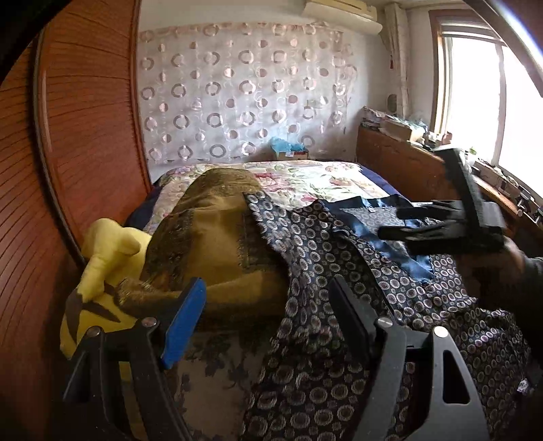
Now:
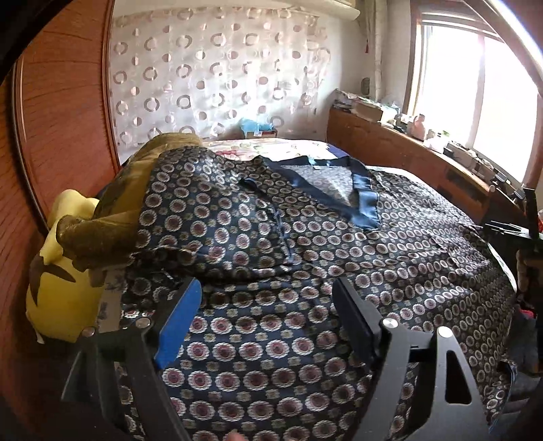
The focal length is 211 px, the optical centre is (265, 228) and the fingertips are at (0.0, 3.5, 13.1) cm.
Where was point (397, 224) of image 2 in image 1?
[446, 272]
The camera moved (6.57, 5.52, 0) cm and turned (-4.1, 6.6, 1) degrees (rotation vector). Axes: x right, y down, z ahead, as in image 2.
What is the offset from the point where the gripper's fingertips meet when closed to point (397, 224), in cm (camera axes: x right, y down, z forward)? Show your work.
Match in image 1: (446, 272)
Lens distortion: too large to triangulate
Depth by eye ≈ 28.3 cm
Right of the camera ≈ 20.6 cm
Down from the camera ≈ -0.5 cm
From the fingertips = (right, down, depth) - fingertips = (20.6, -0.5, 28.3) - (0.0, 3.5, 13.1) = (20.6, -4.0, 15.2) cm
Would closing now pinch that exact spot? no
